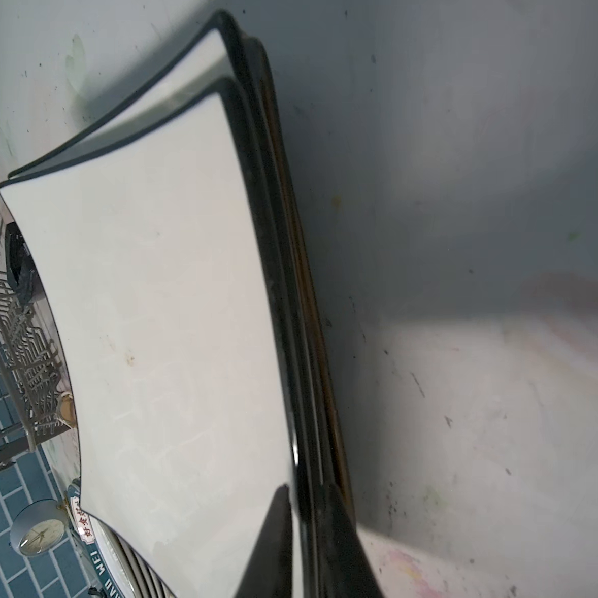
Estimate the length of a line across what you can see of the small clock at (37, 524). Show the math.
Actual size ~ 9.1 cm
Endpoints: (26, 507), (52, 547)
Size in pixels = sqrt((52 - 26)**2 + (547 - 507)**2) = 48 px
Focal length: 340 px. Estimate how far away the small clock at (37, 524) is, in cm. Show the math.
Distance from the camera = focal length * actual size / size in pixels = 340 * 9.1 / 48 = 64.5 cm
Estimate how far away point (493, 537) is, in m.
0.125
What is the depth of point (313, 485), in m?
0.084
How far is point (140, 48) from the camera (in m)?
0.178
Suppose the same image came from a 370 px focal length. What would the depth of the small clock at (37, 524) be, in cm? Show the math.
Distance from the camera = focal length * actual size / size in pixels = 370 * 9.1 / 48 = 70.1 cm
